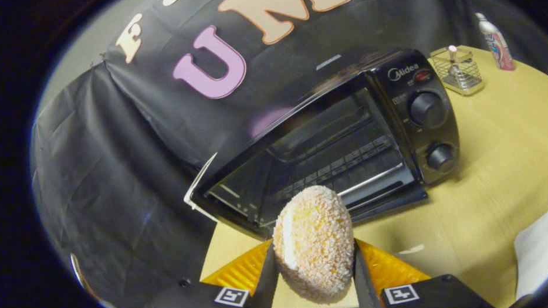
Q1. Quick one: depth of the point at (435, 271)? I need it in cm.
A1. Estimated at 10.4 cm.

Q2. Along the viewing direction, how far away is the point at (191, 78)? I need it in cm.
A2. Looks like 70.2 cm.

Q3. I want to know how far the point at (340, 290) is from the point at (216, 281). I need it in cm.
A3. I'd say 7.3 cm.

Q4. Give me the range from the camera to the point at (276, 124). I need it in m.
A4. That's 0.177 m.

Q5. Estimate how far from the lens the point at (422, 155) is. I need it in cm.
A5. The point at (422, 155) sits about 15.0 cm away.

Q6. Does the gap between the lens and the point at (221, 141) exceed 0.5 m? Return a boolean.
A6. True

